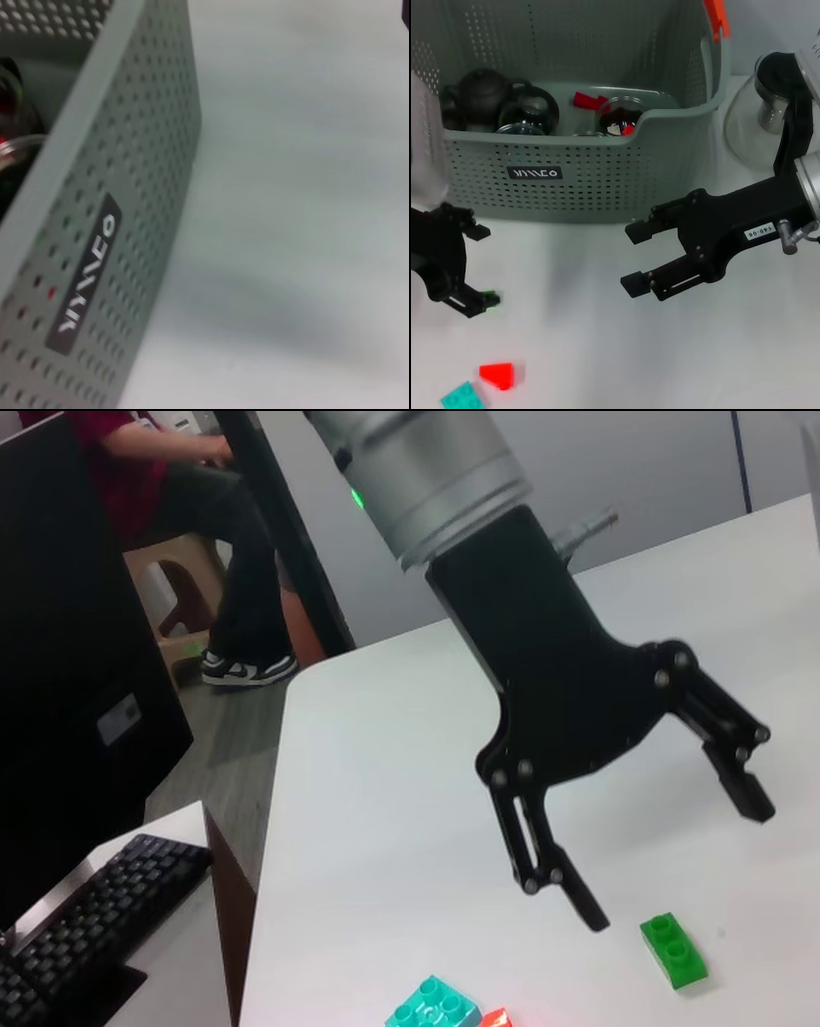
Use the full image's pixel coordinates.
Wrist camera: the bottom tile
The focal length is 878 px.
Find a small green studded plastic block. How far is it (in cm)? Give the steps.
Position in the image: (678, 947)
Edges: (657, 960), (690, 940)
Size in the image = √((690 - 657)² + (960 - 940)²) = 39 px
True size ≈ 1.6 cm
Depth = focal length × true size / size in the image = 878 × 1.6 / 39 = 36.0 cm
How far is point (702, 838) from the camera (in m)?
0.43
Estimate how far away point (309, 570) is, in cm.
113.2
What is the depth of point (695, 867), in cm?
41.5
